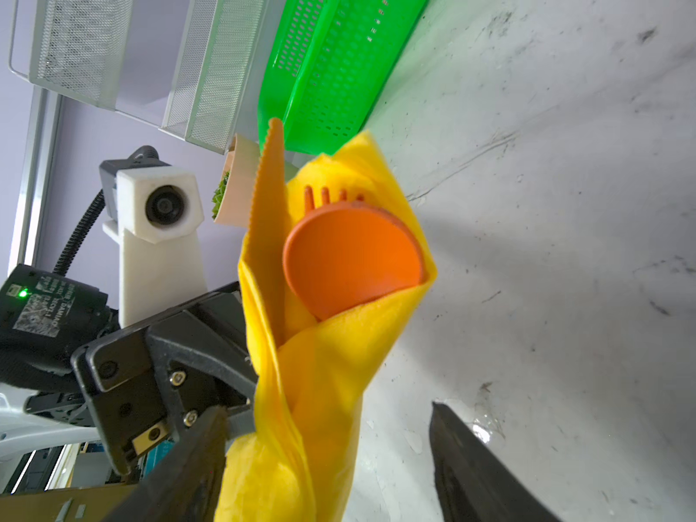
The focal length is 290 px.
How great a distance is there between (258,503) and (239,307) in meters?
0.09

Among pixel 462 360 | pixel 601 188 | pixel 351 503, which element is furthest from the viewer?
pixel 351 503

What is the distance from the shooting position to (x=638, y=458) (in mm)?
121

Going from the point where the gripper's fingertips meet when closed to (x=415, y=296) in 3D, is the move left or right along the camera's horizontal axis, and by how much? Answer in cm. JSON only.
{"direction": "right", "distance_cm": 2.7}

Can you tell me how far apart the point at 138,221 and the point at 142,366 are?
0.222 ft

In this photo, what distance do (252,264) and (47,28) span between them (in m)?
0.50

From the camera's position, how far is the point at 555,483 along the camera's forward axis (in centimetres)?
14.0

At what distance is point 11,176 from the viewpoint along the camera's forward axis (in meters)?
0.42

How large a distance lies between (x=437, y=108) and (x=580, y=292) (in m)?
0.17

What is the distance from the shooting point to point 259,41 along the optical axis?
0.46 metres

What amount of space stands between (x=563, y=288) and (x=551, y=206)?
0.04 m

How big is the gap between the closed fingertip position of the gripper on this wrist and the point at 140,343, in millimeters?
104

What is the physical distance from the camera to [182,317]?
0.14 metres

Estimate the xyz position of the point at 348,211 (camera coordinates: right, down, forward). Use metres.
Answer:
(0.000, -0.012, 0.078)

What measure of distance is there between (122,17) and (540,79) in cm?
52.5

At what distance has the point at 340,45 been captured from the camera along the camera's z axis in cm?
27.3

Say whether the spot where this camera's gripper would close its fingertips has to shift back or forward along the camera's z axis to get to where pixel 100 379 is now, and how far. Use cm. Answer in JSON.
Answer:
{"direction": "forward", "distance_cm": 3.0}

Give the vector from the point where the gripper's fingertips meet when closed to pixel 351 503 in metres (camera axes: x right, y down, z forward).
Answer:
(0.011, 0.136, 0.147)

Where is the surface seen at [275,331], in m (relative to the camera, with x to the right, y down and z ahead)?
(-0.024, 0.021, 0.092)

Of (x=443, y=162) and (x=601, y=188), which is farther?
(x=443, y=162)

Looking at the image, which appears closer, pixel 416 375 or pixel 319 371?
pixel 319 371

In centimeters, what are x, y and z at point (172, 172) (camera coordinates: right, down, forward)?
(-8.9, -4.2, 14.0)

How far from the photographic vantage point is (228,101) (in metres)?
0.42

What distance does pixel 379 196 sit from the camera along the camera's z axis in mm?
81

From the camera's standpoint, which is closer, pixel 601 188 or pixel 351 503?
pixel 601 188

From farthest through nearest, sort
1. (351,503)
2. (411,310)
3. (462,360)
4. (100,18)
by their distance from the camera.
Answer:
(100,18)
(351,503)
(462,360)
(411,310)

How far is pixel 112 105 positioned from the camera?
1.341 feet
